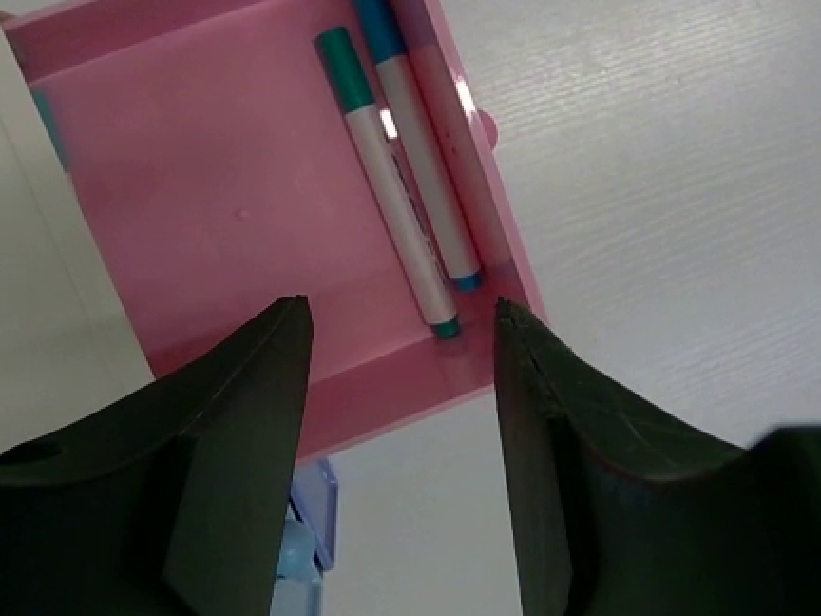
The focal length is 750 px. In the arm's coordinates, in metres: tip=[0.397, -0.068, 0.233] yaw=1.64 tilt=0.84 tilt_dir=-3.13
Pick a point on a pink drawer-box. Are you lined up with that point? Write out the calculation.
Pink drawer-box: at (217, 173)
Going straight down, the gripper lands at: (386, 261)
Gap right in the image ~ -0.063 m
Gap up in the image ~ 0.034 m
Image right, in the arm's axes = (cos(yaw), sin(yaw)) = (cos(1.64), sin(1.64)) = (-0.069, 0.998)
Image up, in the arm's axes = (-sin(yaw), cos(yaw)) = (-0.998, -0.069)
Move = gap right * image right + gap up * image up = -0.063 * (-0.069, 0.998) + 0.034 * (-0.998, -0.069) = (-0.030, -0.065) m
Goal = tip + move = (0.397, -0.068) + (-0.030, -0.065) = (0.367, -0.133) m
Distance to move = sqrt((-0.030)**2 + (-0.065)**2) = 0.072 m
Lined up (within 0.02 m)? 0.072 >= 0.02, so no
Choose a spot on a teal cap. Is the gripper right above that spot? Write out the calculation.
Teal cap: at (335, 42)
Going straight down, the gripper lands at: (386, 261)
Gap right in the image ~ -0.018 m
Gap up in the image ~ 0.080 m
Image right, in the arm's axes = (cos(yaw), sin(yaw)) = (cos(1.64), sin(1.64)) = (-0.069, 0.998)
Image up, in the arm's axes = (-sin(yaw), cos(yaw)) = (-0.998, -0.069)
Move = gap right * image right + gap up * image up = -0.018 * (-0.069, 0.998) + 0.080 * (-0.998, -0.069) = (-0.079, -0.023) m
Goal = tip + move = (0.397, -0.068) + (-0.079, -0.023) = (0.318, -0.091) m
Distance to move = sqrt((-0.079)**2 + (-0.023)**2) = 0.082 m
Lined up (within 0.02 m)? 0.082 >= 0.02, so no
